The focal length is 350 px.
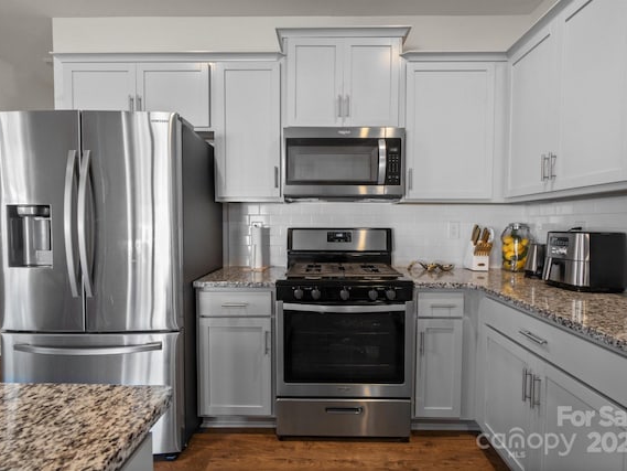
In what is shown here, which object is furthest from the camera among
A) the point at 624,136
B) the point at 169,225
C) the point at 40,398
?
the point at 169,225

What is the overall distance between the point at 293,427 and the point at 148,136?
6.00ft

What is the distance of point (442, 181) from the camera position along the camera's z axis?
7.88 feet

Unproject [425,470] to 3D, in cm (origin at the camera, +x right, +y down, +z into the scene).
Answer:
(60, 125, 185)

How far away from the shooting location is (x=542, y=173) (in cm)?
194

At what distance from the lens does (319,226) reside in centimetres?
269

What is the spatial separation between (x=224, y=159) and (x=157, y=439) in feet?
5.64

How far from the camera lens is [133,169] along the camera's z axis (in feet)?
6.15

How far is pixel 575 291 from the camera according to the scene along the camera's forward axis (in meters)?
1.72

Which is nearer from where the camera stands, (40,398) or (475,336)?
(40,398)

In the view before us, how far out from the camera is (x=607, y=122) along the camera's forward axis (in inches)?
58.9

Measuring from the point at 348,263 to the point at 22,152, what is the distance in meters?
2.06

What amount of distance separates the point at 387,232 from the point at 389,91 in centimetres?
99

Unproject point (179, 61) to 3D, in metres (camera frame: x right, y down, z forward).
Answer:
(-0.90, -1.17, 2.37)

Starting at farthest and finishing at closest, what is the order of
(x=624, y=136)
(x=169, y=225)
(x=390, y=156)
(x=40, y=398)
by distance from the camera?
(x=390, y=156) → (x=169, y=225) → (x=624, y=136) → (x=40, y=398)

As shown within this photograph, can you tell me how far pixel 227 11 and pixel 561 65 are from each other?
2237 millimetres

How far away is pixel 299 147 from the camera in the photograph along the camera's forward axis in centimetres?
230

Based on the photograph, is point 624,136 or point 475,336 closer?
point 624,136

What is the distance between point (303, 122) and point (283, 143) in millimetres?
212

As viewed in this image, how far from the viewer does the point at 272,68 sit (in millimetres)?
2353

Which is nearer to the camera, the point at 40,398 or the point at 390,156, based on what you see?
the point at 40,398

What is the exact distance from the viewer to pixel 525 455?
5.10ft

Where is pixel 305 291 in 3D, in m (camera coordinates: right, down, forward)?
(-0.04, 0.32, 2.02)
